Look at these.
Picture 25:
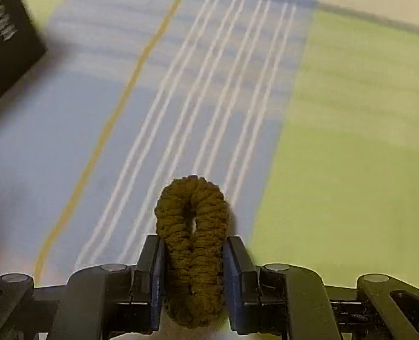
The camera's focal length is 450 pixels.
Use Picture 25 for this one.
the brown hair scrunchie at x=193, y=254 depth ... 14.4 cm
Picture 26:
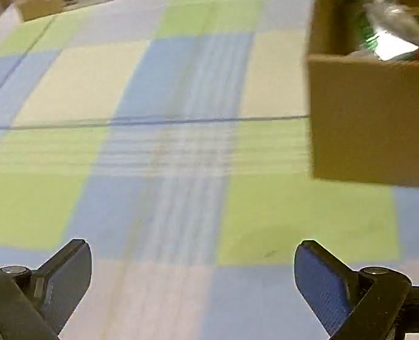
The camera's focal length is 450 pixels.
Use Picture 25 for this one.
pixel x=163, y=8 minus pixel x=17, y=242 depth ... 5.9 cm
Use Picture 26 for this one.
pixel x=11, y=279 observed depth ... 9.2 cm
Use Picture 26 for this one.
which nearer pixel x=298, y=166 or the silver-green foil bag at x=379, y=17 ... pixel x=298, y=166
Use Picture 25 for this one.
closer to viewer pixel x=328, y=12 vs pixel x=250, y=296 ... pixel x=250, y=296
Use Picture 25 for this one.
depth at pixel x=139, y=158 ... 19.8 cm
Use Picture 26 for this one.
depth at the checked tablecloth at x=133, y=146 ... 47.7 cm
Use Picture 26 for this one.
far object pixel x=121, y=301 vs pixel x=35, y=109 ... pixel x=35, y=109
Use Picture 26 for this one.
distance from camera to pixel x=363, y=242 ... 34.9 cm
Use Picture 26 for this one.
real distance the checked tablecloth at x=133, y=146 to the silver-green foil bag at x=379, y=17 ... 31.9 cm
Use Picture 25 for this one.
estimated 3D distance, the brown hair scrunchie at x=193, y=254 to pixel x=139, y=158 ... 6.8 cm
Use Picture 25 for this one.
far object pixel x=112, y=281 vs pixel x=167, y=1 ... pixel x=167, y=1
